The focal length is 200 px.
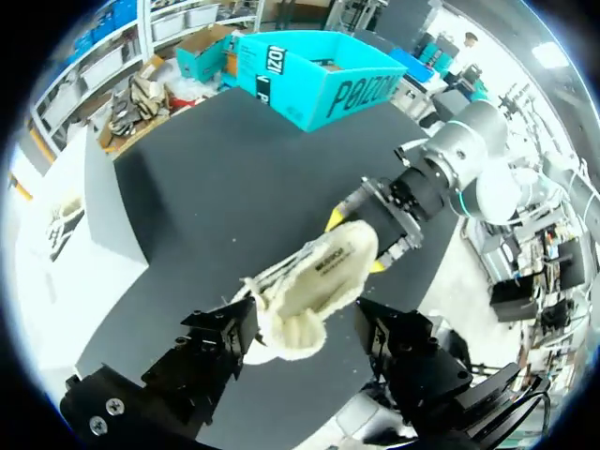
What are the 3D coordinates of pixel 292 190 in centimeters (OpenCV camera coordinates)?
(-2.1, -6.9, 34.3)

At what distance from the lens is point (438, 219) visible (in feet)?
1.40

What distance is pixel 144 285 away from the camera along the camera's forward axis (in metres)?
0.23

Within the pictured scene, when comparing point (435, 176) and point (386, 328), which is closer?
point (386, 328)

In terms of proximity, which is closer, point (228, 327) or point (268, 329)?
point (228, 327)

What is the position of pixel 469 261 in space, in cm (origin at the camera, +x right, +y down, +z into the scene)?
(163.1, 30.6, 145.7)

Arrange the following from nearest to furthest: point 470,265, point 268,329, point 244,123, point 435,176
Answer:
point 268,329
point 435,176
point 244,123
point 470,265

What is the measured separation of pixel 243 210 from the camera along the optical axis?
308 millimetres

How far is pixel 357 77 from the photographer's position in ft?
1.02

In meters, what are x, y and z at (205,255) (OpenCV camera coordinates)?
(-0.149, 0.038, 0.270)

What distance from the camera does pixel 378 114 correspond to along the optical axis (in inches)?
20.32

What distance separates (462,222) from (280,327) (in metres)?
2.15

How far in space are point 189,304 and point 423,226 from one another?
484 mm

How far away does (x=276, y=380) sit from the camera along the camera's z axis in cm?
23.1

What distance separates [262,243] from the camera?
0.981 feet

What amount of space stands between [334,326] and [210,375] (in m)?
0.26

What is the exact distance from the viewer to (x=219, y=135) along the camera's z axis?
347mm

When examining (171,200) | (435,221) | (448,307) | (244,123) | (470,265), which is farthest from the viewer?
(470,265)

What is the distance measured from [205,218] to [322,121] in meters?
0.32

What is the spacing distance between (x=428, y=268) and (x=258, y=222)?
14.25 inches

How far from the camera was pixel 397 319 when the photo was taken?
0.265ft

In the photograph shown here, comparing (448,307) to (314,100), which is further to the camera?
(448,307)

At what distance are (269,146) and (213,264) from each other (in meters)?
0.25
